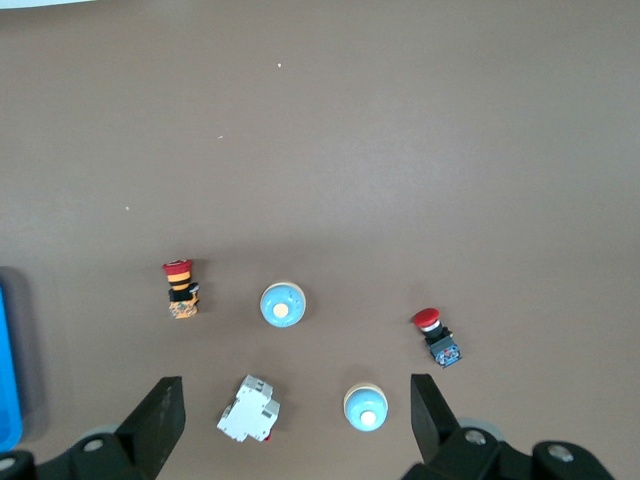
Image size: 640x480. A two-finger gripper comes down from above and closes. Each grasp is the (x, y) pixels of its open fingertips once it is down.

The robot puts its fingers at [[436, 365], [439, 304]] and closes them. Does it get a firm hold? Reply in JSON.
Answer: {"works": true}

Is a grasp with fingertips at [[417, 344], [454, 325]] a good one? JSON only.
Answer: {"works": true}

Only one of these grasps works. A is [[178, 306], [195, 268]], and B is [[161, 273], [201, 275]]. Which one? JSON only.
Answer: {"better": "B", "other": "too_narrow"}

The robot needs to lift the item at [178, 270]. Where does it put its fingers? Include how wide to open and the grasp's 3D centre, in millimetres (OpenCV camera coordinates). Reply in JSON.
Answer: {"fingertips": [[165, 289], [205, 284]], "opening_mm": 58, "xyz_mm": [-194, 65, 550]}

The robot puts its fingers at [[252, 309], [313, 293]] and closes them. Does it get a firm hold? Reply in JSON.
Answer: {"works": true}

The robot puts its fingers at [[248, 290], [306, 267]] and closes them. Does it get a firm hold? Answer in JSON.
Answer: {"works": false, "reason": "slips"}

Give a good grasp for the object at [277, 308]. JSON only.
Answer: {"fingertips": [[256, 293], [310, 313]]}

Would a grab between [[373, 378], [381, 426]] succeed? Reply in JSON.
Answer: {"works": true}

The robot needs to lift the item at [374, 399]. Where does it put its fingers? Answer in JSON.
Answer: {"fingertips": [[338, 410], [392, 398]]}

